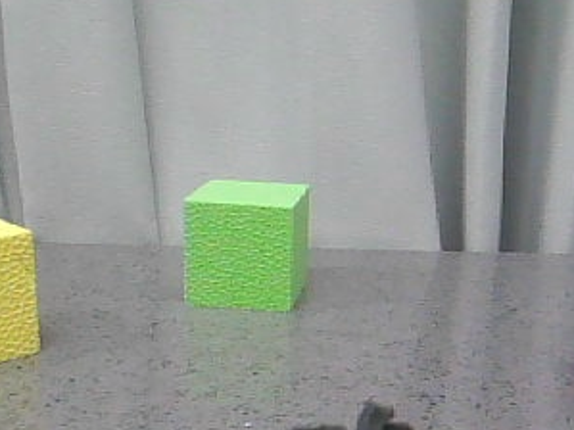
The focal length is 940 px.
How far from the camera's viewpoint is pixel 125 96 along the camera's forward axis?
63.1 cm

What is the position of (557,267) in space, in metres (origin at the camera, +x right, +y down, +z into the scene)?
(0.180, 0.035, 0.616)

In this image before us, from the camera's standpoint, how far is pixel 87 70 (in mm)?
625

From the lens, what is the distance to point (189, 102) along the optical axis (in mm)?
642

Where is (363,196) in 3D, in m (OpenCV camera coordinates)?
(0.053, -0.013, 0.649)

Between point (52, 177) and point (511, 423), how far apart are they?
37.3 cm

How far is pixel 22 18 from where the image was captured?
615 millimetres

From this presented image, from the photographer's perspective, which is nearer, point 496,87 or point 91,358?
point 91,358

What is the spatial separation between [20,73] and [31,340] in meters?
0.232

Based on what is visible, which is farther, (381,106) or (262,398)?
(381,106)

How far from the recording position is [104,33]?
62.1 centimetres

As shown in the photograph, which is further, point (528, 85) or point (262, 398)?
point (528, 85)

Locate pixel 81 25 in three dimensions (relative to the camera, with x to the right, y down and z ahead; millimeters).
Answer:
(-130, -119, 619)

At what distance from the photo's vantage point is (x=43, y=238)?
64.9cm

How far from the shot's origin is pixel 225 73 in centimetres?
63.6

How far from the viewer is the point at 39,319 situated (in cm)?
50.1

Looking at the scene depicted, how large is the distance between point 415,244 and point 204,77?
0.184m

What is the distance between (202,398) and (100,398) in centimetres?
4.3

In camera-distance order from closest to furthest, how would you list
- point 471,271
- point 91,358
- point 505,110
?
point 91,358, point 471,271, point 505,110

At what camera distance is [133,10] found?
2.065ft

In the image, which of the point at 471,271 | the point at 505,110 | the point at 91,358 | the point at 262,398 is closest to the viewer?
the point at 262,398

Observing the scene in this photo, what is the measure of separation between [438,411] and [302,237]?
16.8 cm
